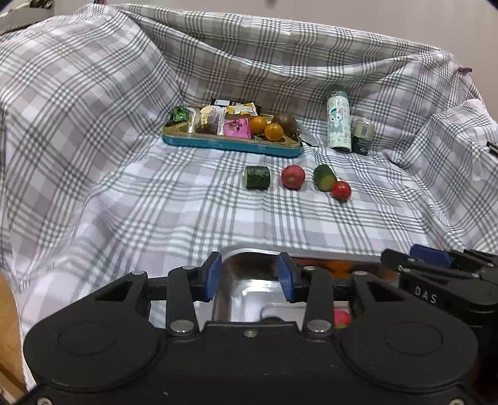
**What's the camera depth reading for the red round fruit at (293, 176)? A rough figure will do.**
about 37 centimetres

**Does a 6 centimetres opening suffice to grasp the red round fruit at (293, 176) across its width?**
yes

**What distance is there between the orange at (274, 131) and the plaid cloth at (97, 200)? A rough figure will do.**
about 34 centimetres

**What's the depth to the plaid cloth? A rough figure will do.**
about 24 centimetres

